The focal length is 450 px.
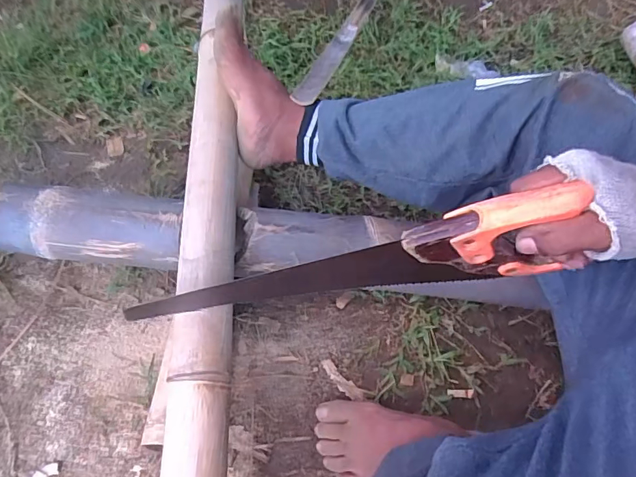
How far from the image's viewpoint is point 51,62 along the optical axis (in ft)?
3.53

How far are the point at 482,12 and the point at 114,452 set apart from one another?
4.306 ft

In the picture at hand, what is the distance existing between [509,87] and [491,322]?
0.33m

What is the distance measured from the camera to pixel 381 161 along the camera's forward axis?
59.2cm

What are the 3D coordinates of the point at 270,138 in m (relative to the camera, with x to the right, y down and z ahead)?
(-0.065, -0.138, 0.626)

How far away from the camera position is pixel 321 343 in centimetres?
64.7

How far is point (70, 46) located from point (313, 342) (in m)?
0.96

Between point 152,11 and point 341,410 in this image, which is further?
point 152,11

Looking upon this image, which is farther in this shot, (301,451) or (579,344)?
(301,451)

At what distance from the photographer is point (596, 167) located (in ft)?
1.09

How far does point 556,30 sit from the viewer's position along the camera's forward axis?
1.18 meters

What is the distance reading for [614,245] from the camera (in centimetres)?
31.8

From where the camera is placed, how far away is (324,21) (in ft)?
3.77

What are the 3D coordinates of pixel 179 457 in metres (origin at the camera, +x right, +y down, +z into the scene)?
(-0.128, 0.203, 0.420)

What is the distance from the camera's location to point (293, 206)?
797 mm

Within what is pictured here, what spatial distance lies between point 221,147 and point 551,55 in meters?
0.96

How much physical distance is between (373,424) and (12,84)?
1.07 m

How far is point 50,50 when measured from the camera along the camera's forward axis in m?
1.10

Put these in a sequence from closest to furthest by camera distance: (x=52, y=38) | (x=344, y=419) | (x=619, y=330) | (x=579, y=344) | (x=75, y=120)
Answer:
1. (x=619, y=330)
2. (x=579, y=344)
3. (x=344, y=419)
4. (x=75, y=120)
5. (x=52, y=38)

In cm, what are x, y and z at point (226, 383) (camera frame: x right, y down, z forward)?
(-9.3, 14.7, 46.1)

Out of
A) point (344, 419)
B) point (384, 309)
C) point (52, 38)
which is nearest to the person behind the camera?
point (344, 419)

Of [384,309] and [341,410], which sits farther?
[384,309]

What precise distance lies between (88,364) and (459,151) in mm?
582
